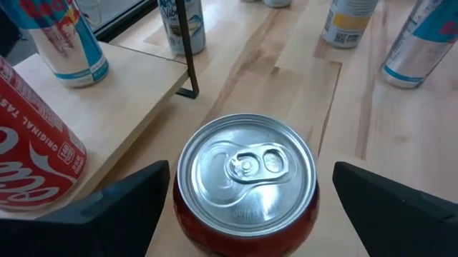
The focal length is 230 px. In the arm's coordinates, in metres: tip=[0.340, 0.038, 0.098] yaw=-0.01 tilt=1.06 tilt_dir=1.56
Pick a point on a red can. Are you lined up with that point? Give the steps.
Red can: at (247, 181)
Where the gripper would land if lowered straight down: (252, 171)
Gap right in the picture ≈ -0.004 m
Gap up in the picture ≈ -0.015 m
Picture right, in the arm's axes = (cos(yaw), sin(yaw)) = (cos(-0.01), sin(-0.01)) = (1.000, -0.010)
Picture up, in the arm's axes = (-sin(yaw), cos(yaw)) = (0.010, 1.000)
Move = gap right × picture right + gap up × picture up = -0.004 × (1.000, -0.010) + (-0.015) × (0.010, 1.000) = (-0.004, -0.015) m
Target = tip + move = (0.340, 0.038) + (-0.004, -0.015) = (0.336, 0.023) m
Length of the move = √((-0.004)² + (-0.015)²) = 0.016 m
Lined up (within 0.02 m)? 0.016 < 0.02, so yes
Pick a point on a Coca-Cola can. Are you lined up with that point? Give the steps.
Coca-Cola can: at (28, 149)
Where the gripper would land if lowered straight down: (252, 171)
Gap right in the picture ≈ -0.124 m
Gap up in the picture ≈ 0.020 m
Picture right, in the arm's axes = (cos(yaw), sin(yaw)) = (cos(-0.01), sin(-0.01)) = (1.000, -0.010)
Picture up, in the arm's axes = (-sin(yaw), cos(yaw)) = (0.010, 1.000)
Move = gap right × picture right + gap up × picture up = -0.124 × (1.000, -0.010) + 0.020 × (0.010, 1.000) = (-0.124, 0.021) m
Target = tip + move = (0.340, 0.038) + (-0.124, 0.021) = (0.216, 0.059) m
Length of the move = √((-0.124)² + 0.021²) = 0.126 m
Lined up (within 0.02 m)? 0.126 ≥ 0.02, so no
